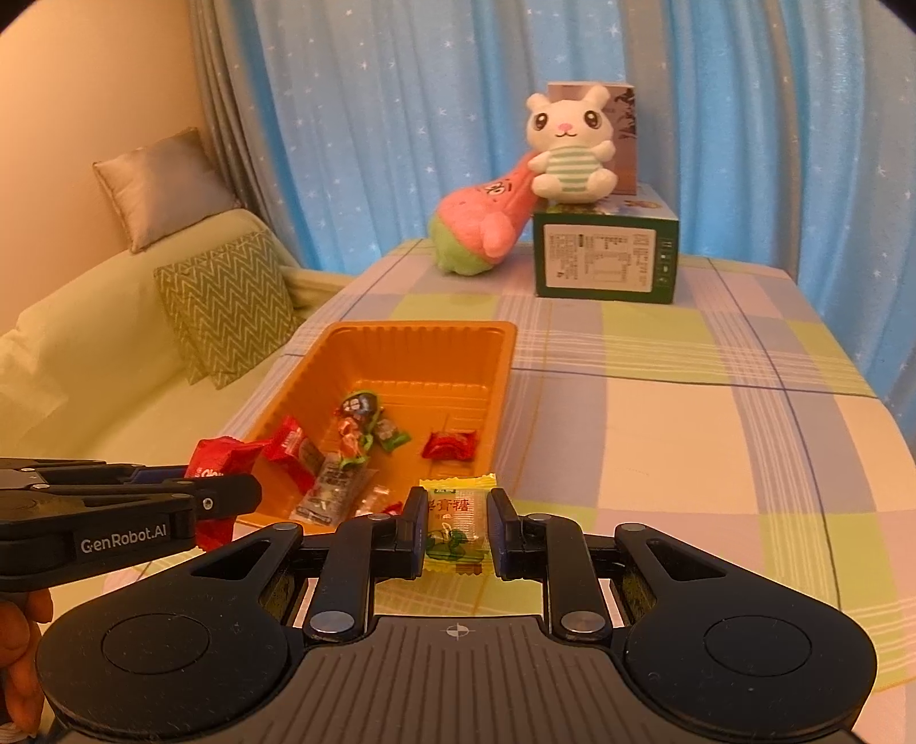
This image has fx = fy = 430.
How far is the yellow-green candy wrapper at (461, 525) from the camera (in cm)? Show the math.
Actual span ≈ 3.3 cm
Edge pixels: (457, 477), (467, 574)
Span in pixels = √((467 − 457)² + (574 − 477)²) = 98 px
Distance = focal length × actual span / span in pixels = 430 × 3.3 / 98 = 14.5 cm
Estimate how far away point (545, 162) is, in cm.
52.2
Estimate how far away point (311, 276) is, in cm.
130.5
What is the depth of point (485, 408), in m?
0.435
